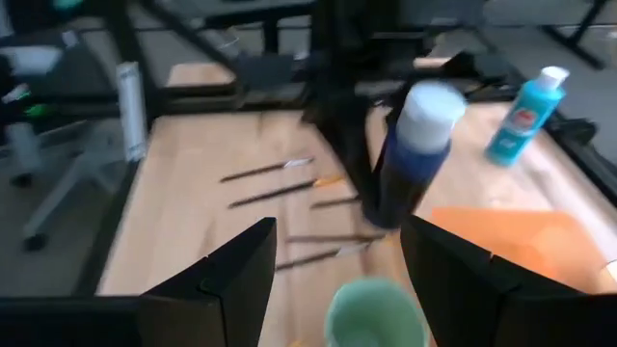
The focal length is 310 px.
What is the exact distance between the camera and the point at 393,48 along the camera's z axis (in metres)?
0.181

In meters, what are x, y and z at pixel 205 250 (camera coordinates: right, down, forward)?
(-0.143, 0.099, 0.405)

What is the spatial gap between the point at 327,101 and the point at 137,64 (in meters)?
0.468

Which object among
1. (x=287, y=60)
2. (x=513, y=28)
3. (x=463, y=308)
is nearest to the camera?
(x=463, y=308)

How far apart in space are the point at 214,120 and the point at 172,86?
12.9 centimetres

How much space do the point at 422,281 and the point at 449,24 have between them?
0.134 meters

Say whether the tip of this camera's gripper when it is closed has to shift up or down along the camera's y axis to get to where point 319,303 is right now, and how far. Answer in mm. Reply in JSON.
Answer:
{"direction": "down", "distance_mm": 133}

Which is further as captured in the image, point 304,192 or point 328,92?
point 304,192

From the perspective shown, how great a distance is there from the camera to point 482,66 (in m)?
0.201

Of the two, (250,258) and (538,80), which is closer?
(250,258)

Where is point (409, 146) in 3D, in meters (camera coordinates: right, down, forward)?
(0.049, -0.014, 0.163)

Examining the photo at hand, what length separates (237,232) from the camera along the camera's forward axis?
1.393ft

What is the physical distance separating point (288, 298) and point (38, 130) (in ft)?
3.716

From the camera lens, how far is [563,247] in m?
0.393

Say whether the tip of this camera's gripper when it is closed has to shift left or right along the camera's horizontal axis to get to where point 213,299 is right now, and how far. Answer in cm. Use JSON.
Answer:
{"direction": "left", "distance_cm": 2.9}

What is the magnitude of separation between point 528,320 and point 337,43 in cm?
17.1

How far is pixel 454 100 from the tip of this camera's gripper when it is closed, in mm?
89

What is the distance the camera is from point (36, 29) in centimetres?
122.9

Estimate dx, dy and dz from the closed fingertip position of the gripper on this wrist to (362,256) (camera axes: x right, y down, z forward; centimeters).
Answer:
(5.1, 8.9, 29.8)

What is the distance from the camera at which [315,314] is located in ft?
1.172

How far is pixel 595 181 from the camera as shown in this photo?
19.88 inches

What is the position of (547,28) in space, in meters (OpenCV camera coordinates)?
(2.269, -1.430, 3.035)

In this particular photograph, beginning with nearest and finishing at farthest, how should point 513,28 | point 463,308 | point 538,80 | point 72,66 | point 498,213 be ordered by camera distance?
point 463,308, point 498,213, point 538,80, point 72,66, point 513,28

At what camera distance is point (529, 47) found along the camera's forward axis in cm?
274.4

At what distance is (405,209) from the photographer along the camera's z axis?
0.202 meters

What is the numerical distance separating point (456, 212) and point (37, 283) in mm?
1538
